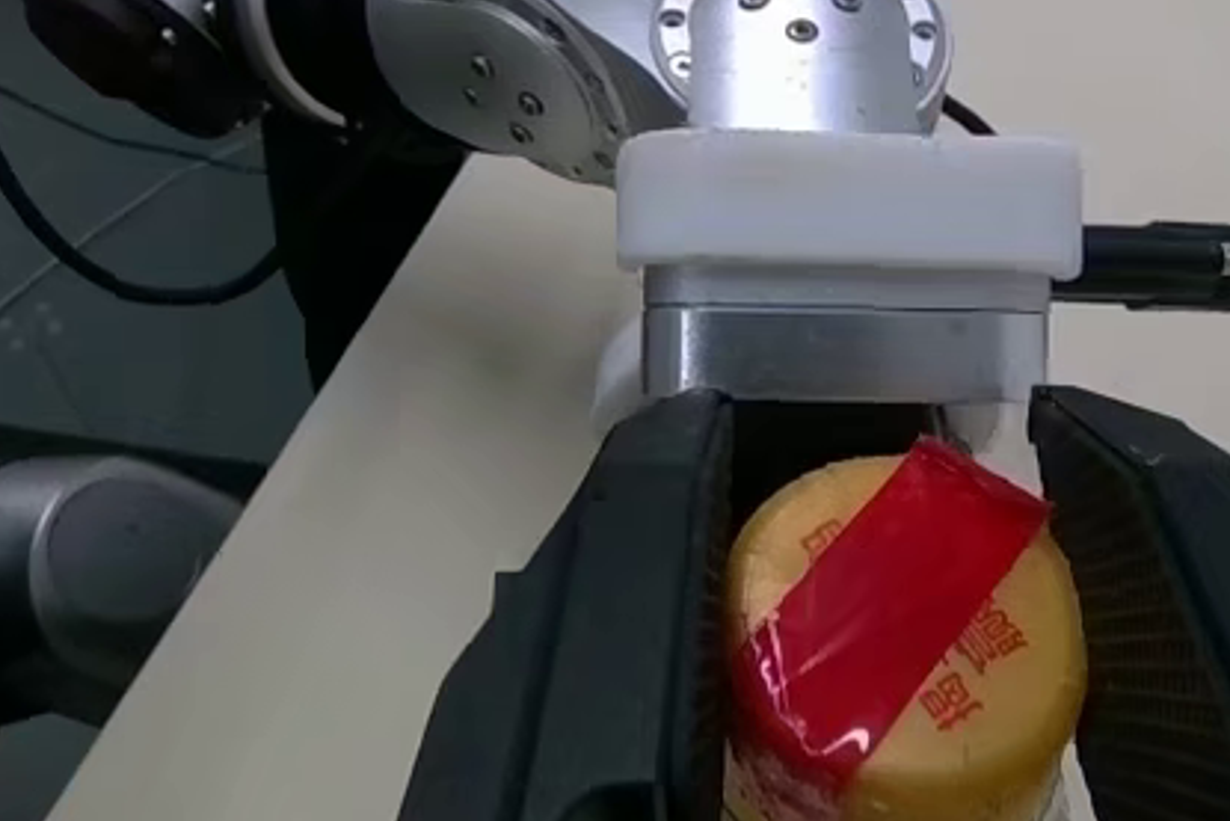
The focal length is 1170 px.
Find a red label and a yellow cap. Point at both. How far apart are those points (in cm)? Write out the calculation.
Red label: at (849, 650), depth: about 8.5 cm
Yellow cap: at (952, 783), depth: about 8.0 cm
Difference across the image: about 1.0 cm
Depth difference = 8.5 - 8.0 = 0.5 cm
Distance = sqrt(difference across the image^2 + depth difference^2) = sqrt(1.0^2 + 0.5^2) = 1.1 cm
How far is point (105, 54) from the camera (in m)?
0.275
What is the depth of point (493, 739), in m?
0.062
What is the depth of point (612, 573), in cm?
6.9
